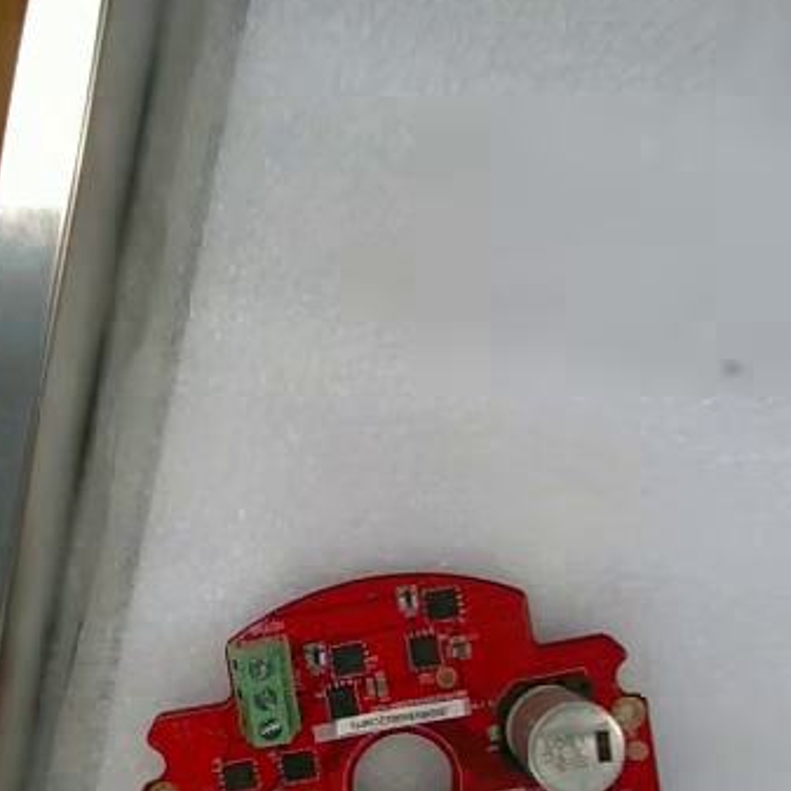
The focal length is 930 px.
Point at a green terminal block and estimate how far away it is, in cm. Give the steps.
Pixel: (261, 679)
Edge pixels: (257, 641), (272, 746)
Span in the image = √((272 - 257)² + (746 - 641)²) = 106 px
True span ≈ 1.8 cm
Depth = focal length · true span / span in the image = 930 · 1.8 / 106 = 15.8 cm
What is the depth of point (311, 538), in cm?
16.3
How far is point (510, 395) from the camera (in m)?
0.162
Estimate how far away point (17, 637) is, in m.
0.146
